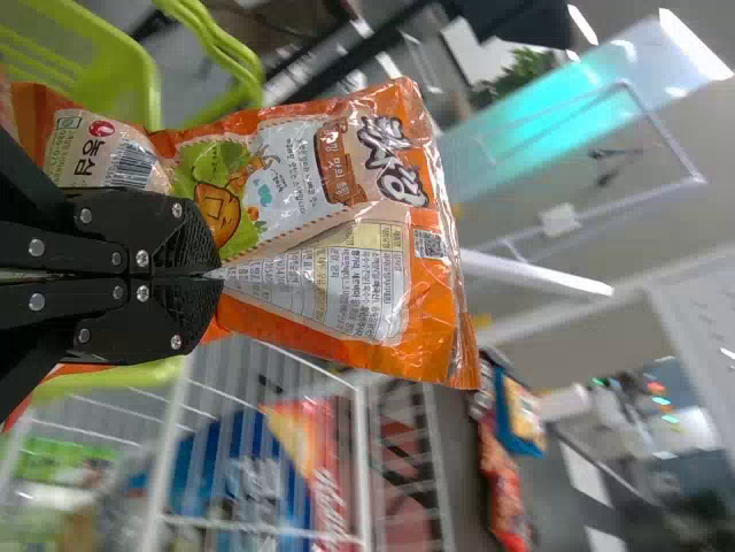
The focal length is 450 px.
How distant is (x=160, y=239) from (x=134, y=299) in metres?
0.020

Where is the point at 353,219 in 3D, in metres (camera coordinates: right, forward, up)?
(-0.008, 0.188, 0.023)

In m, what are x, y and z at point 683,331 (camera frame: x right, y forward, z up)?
(0.268, 0.387, -0.050)

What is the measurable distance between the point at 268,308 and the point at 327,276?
28mm

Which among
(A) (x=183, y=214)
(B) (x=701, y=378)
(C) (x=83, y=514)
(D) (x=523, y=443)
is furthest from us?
(D) (x=523, y=443)

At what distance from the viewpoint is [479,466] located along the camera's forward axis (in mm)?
1232

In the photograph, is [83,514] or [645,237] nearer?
[83,514]

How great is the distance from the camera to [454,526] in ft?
3.295

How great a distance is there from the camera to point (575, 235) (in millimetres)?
1616

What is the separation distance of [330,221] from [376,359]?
61 millimetres

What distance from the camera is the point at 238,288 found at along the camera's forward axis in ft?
0.558

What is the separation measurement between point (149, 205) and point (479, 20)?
1779 mm

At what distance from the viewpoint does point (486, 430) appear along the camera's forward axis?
1328mm

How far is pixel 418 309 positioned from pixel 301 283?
0.166ft

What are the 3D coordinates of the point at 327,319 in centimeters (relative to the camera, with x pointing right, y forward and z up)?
(-1.7, 17.6, -1.8)

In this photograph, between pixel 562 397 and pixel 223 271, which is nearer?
pixel 223 271

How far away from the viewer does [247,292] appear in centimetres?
17.1

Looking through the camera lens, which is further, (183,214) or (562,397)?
(562,397)

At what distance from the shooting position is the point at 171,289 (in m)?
0.141

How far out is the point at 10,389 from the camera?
99 mm

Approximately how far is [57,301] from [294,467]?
0.407 meters

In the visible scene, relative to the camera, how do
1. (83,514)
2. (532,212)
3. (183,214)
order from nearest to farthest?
(183,214) → (83,514) → (532,212)

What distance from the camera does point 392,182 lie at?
20.5 centimetres
